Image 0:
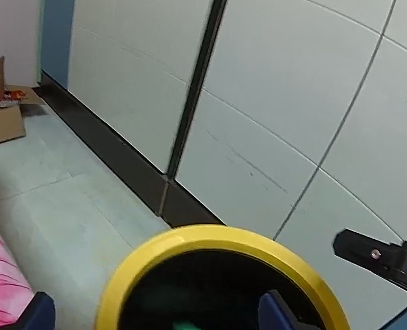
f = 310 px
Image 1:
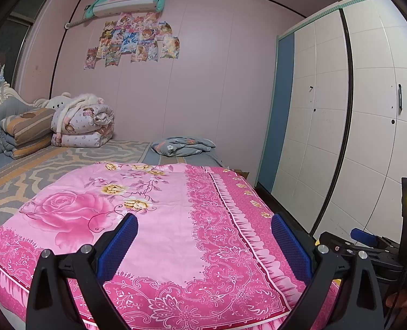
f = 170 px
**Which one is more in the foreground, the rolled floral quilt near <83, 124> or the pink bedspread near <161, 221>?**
the pink bedspread

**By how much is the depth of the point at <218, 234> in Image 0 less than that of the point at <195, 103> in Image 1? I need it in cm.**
139.1 centimeters

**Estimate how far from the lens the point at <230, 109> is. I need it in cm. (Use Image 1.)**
179.4 centimeters

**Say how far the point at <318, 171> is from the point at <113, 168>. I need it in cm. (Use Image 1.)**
136.4 centimeters

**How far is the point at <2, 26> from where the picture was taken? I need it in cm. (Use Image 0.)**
121.6 centimeters

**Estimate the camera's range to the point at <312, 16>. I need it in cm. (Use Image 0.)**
55.0 centimeters

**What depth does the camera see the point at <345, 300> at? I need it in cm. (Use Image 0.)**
63.6 centimeters

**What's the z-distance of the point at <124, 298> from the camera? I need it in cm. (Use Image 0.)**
24.8 centimeters

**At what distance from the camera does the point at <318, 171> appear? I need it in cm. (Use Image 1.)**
103.2 centimeters

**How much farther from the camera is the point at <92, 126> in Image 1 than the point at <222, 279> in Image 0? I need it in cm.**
83.2 centimeters

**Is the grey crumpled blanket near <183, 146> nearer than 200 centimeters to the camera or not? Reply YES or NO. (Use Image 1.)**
YES

